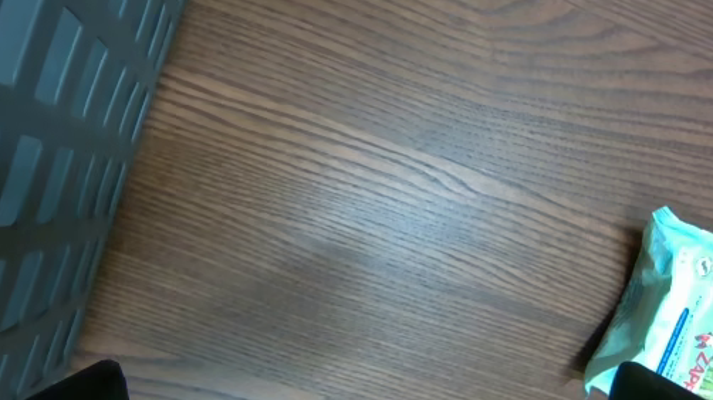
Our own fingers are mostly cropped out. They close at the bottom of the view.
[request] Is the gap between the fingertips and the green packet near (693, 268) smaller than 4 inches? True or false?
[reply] false
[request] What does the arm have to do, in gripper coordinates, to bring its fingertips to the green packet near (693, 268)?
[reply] right: 7.9 inches, then down: 2.8 inches, then forward: 6.5 inches
